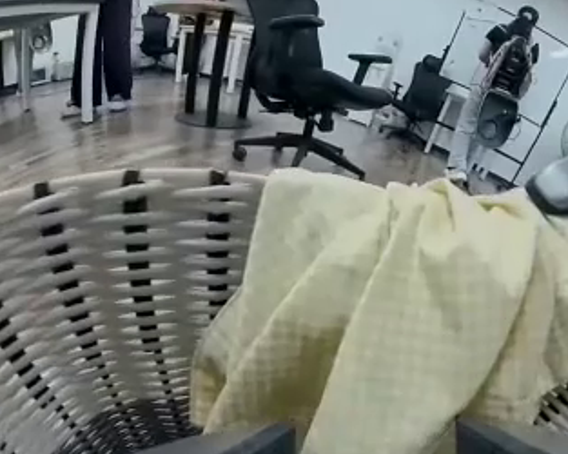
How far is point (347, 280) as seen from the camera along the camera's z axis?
4.16 inches

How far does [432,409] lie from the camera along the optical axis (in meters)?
0.078

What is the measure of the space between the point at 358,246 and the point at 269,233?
41 millimetres

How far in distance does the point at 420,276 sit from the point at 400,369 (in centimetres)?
3.8

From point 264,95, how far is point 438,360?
4.535 ft

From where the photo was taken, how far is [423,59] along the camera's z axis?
2883mm

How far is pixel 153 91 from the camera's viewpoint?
2.852 metres

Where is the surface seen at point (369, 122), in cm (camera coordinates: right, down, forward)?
(100.9, -136.4, 336.6)

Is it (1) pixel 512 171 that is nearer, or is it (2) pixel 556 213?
(2) pixel 556 213

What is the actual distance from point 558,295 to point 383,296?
0.268ft

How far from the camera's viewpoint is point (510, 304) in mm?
74

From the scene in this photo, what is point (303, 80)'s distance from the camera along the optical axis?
1078 mm

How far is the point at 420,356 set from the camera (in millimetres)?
86

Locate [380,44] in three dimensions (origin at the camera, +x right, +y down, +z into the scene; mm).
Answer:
(1000, -2284, 3026)

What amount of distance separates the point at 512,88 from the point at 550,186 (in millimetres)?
2401

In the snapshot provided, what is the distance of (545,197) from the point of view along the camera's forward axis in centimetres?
10.0

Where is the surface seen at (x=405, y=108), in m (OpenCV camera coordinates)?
(1.287, -1.419, 2.883)

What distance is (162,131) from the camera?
164.9 cm

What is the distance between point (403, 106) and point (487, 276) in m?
3.396
